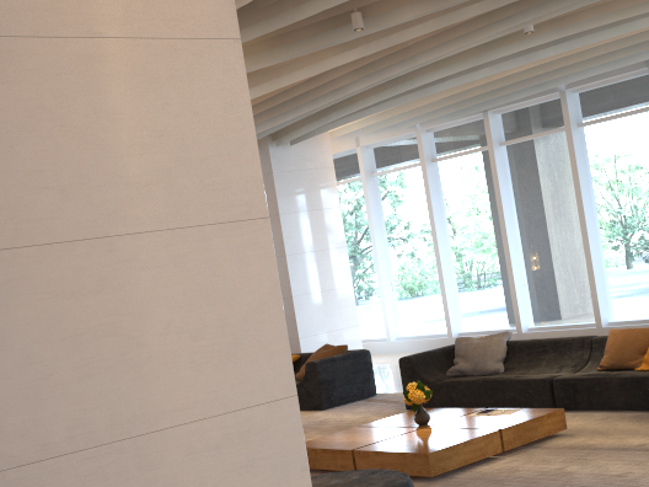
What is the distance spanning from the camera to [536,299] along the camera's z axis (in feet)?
53.3

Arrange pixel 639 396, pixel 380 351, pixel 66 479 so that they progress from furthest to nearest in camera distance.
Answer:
pixel 380 351
pixel 639 396
pixel 66 479

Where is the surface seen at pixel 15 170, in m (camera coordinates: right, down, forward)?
(-0.91, -0.22, 3.18)

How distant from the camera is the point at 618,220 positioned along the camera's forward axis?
15.1 metres

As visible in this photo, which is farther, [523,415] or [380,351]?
[380,351]

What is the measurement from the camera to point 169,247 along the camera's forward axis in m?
3.50

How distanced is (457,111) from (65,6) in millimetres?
13526

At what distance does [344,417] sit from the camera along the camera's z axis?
1163 centimetres

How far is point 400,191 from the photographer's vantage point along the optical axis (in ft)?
59.3

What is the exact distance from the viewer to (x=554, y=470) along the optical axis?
24.9 feet

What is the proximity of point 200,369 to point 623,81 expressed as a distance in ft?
40.6

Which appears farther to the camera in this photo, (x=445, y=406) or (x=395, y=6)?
(x=445, y=406)

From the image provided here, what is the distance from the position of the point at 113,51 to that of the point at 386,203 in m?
15.0

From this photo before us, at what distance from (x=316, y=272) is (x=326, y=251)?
40 cm

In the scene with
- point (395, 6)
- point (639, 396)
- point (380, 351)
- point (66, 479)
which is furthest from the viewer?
point (380, 351)

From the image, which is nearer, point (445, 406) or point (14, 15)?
point (14, 15)

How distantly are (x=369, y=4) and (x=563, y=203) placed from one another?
7.60 m

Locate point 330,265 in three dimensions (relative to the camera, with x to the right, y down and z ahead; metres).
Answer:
(0.08, 0.33, 16.79)

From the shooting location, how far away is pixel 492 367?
11.0 meters

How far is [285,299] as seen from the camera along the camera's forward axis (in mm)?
16343

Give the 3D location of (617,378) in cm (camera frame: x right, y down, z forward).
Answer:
(252, 116, 949)

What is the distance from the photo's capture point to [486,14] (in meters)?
10.0

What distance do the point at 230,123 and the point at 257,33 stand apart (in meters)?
4.94
